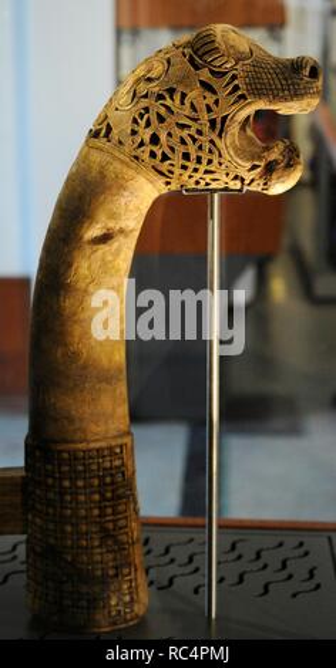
Question: Exceeds 0.6 feet in width: the curved neck of post at (73, 297)? Yes or no?
Answer: No

Question: What width must the gripper clear to close on the base of carved post at (84, 535)? Tell me briefly.
Answer: Somewhere near 0.3 feet.

Question: What's the distance to the carved wooden animal-head post at (94, 256) from the camera position? Tell me briefly.
Answer: 4.7 feet.

Question: How big is the metal stand at (214, 392) along its longest side? Tell me briefly.
Answer: Approximately 1.2 feet.

